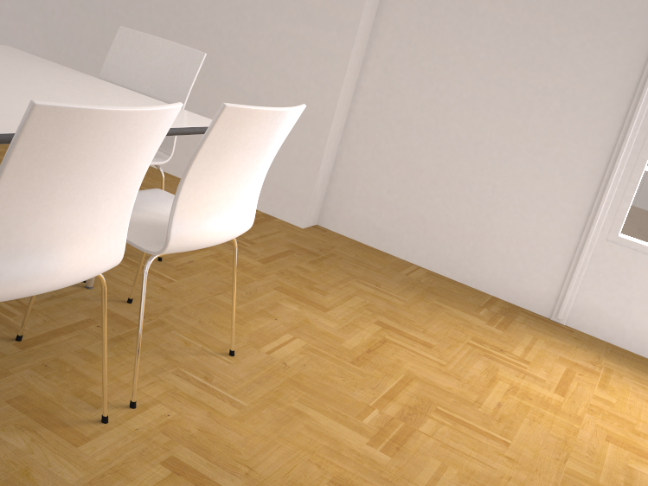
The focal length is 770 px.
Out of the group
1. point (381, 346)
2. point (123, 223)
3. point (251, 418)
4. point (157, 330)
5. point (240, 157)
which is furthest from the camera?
point (381, 346)

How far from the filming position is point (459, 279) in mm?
4286

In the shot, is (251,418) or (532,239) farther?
(532,239)

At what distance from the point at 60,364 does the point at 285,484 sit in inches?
31.2

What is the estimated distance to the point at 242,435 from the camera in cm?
226

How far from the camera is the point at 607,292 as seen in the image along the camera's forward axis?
3966 millimetres

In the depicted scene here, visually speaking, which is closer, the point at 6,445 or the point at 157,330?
the point at 6,445

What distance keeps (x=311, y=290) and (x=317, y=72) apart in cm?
138

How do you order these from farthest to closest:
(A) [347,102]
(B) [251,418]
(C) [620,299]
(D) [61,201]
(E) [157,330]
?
1. (A) [347,102]
2. (C) [620,299]
3. (E) [157,330]
4. (B) [251,418]
5. (D) [61,201]

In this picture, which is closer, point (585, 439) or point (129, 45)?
point (585, 439)

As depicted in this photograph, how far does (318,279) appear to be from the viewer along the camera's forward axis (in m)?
3.70

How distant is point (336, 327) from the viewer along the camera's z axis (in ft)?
10.5

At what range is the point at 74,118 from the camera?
148 cm

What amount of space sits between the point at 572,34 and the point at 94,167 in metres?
2.93

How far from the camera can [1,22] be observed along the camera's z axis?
17.2 ft

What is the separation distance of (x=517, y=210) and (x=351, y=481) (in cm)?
228

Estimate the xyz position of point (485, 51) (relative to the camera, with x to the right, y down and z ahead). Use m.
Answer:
(0.85, -1.01, 4.03)

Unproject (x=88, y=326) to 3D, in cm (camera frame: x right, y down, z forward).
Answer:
(-81, 29, 262)

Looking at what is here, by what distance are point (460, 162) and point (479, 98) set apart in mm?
355

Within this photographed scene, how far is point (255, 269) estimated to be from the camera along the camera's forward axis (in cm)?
360

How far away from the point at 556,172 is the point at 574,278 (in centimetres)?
55

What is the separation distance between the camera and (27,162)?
4.86ft

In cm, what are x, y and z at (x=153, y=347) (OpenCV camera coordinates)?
(-58, 35, 261)
